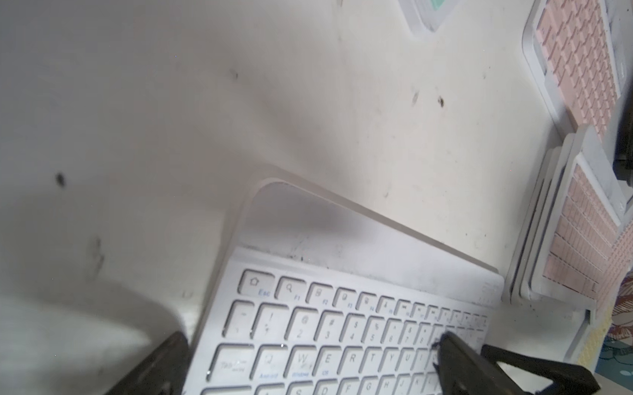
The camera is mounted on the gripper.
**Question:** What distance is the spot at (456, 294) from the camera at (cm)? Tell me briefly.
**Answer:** From the viewpoint of this photo, the spot at (456, 294) is 17.0cm away.

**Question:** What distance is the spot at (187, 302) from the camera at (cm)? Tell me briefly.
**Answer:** From the viewpoint of this photo, the spot at (187, 302) is 9.0cm away.

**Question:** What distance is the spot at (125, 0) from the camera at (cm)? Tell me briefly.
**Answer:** From the viewpoint of this photo, the spot at (125, 0) is 7.0cm away.

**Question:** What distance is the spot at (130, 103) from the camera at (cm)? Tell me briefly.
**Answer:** From the viewpoint of this photo, the spot at (130, 103) is 7.4cm away.

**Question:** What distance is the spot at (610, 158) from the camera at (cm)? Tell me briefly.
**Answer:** From the viewpoint of this photo, the spot at (610, 158) is 36.2cm away.

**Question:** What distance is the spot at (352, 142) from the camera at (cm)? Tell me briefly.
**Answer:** From the viewpoint of this photo, the spot at (352, 142) is 12.0cm away.

